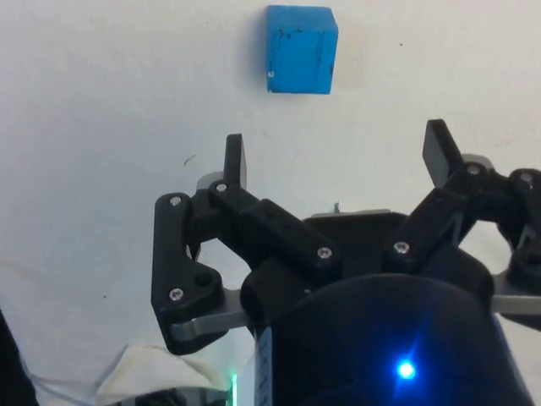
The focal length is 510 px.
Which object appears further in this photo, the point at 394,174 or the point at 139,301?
the point at 139,301

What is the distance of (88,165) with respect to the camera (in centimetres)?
48.6

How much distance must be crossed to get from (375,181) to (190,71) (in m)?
0.20

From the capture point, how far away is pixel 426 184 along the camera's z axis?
509mm

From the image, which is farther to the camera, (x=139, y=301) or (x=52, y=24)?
(x=139, y=301)

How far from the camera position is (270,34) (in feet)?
1.22

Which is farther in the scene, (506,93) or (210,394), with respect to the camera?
(210,394)

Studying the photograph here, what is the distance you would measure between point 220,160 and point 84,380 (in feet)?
1.32

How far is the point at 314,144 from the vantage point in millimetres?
478

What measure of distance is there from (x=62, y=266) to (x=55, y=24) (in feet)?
0.88

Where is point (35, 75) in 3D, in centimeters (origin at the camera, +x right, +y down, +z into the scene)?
(-19.6, -11.3, 43.0)

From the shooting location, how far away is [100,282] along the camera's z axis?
1.917ft

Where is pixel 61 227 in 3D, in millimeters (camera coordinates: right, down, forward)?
(-216, 15, 531)

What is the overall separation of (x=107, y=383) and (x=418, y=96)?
0.53 meters

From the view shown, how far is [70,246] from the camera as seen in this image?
0.55 m

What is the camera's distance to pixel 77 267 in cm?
56.8

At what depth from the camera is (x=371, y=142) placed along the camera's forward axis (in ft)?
1.57
